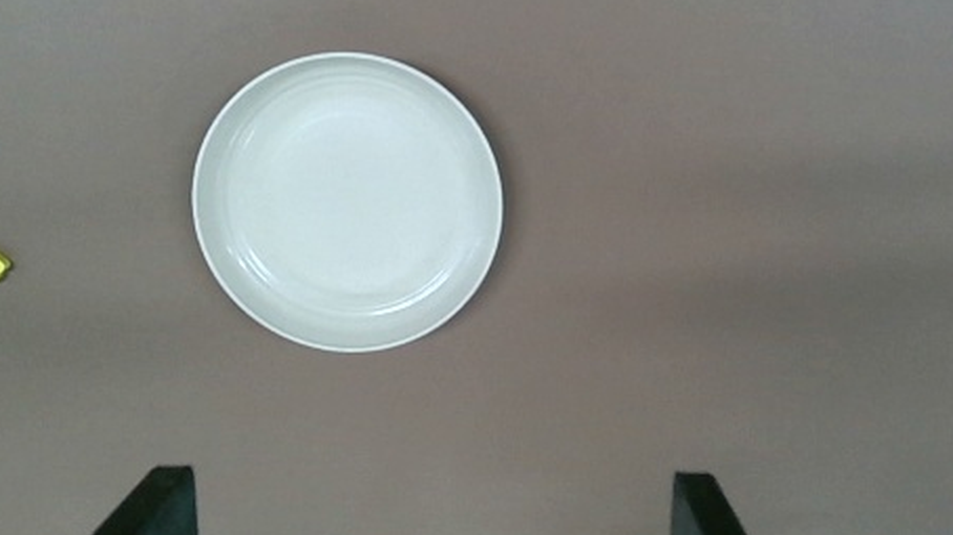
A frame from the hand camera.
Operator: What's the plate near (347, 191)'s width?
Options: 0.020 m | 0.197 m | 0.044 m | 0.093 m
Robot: 0.197 m
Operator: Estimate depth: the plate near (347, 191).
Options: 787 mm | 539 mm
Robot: 539 mm
